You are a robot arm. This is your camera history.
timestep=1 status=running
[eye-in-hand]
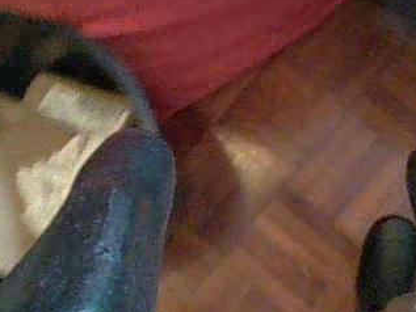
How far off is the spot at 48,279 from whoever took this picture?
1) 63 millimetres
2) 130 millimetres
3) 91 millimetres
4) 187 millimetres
1
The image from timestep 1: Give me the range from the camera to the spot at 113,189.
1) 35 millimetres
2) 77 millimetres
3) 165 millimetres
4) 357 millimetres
2
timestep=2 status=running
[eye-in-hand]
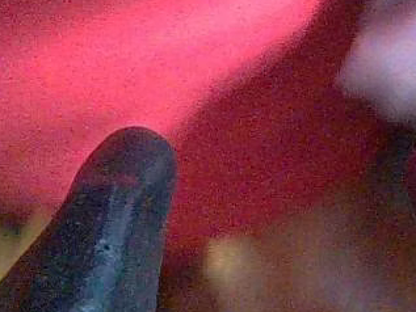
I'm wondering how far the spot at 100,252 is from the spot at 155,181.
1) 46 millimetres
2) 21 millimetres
2
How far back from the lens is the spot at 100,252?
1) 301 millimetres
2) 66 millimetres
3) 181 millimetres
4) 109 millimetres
2
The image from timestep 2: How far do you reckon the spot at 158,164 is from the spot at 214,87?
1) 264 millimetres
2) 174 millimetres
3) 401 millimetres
1
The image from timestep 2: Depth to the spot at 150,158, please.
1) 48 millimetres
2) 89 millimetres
2
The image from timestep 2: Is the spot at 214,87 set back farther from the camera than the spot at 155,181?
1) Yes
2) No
1
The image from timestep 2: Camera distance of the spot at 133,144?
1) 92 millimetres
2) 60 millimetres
1
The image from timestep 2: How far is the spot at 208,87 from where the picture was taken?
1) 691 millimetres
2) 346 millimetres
2
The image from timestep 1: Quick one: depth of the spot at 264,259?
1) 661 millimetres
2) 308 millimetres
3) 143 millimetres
1
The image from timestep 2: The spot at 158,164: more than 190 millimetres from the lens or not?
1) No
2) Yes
1
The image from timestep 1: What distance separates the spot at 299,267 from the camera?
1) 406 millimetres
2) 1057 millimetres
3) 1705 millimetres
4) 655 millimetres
4
